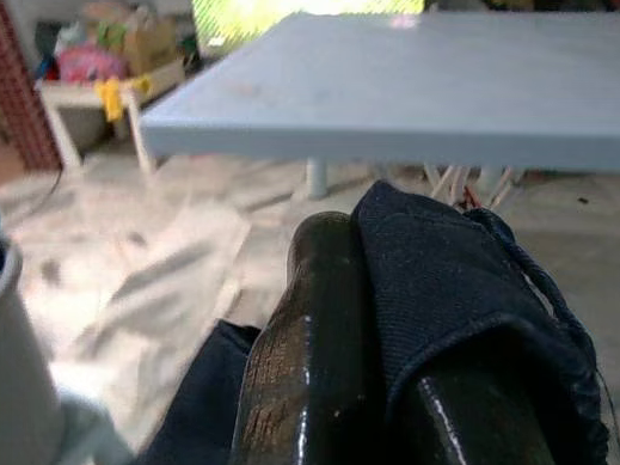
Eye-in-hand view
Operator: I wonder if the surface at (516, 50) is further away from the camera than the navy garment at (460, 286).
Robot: Yep
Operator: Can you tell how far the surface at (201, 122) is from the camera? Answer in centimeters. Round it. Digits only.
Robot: 56
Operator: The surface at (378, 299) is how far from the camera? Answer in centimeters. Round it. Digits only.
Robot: 7
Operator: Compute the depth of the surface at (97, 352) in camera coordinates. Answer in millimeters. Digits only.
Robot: 1238
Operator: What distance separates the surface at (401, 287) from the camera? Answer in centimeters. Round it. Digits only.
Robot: 7
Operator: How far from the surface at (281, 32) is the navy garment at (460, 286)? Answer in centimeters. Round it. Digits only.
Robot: 99
